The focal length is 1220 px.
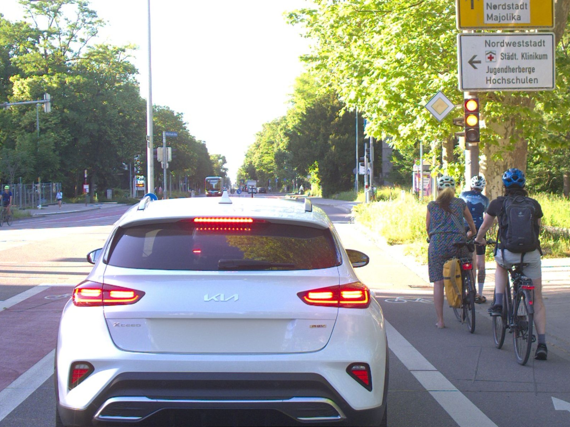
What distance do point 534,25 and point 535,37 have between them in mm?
231

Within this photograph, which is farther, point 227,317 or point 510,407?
point 510,407

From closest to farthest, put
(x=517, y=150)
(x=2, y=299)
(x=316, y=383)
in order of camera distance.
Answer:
(x=316, y=383), (x=2, y=299), (x=517, y=150)

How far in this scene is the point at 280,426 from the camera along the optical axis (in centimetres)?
614

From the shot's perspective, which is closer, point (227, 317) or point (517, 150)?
point (227, 317)

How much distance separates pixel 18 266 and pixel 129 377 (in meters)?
17.7

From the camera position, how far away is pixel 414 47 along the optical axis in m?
23.4

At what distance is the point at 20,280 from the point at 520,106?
1128cm

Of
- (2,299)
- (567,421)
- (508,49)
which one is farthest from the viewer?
(508,49)

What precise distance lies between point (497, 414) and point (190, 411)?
127 inches

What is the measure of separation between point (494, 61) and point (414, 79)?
183cm

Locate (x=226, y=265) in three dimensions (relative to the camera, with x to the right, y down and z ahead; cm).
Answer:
(-30, 26, 623)

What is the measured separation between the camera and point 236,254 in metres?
6.18

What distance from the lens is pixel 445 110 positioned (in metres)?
22.4

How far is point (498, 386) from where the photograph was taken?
9.81m

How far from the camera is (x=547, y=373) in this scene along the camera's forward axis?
10522 mm

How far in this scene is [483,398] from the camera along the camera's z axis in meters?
9.29

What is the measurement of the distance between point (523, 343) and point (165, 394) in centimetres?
559

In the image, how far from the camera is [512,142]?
25670 mm

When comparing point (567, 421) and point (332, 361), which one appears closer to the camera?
point (332, 361)

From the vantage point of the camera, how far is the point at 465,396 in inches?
365

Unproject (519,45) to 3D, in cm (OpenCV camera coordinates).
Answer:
(427, -304, 2221)

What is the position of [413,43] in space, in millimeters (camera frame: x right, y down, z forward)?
(2481, -3251, 23535)
